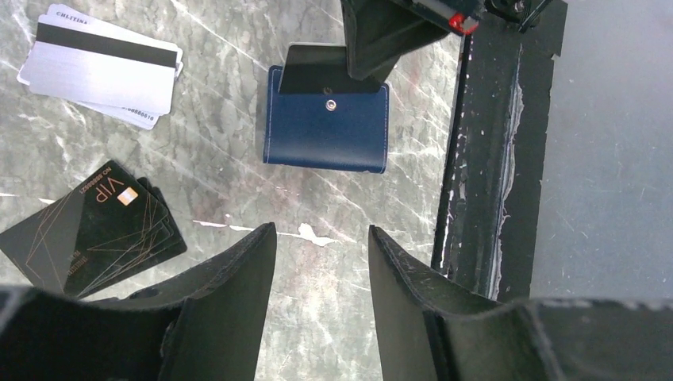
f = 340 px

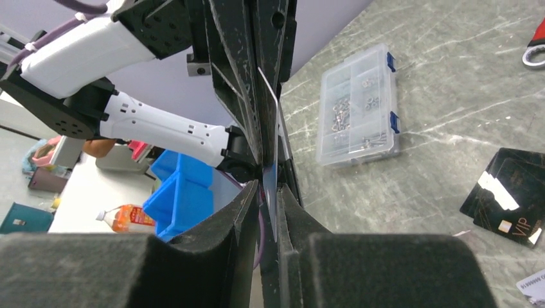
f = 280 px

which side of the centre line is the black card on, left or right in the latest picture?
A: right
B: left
A
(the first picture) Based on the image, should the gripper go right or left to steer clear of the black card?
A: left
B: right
B
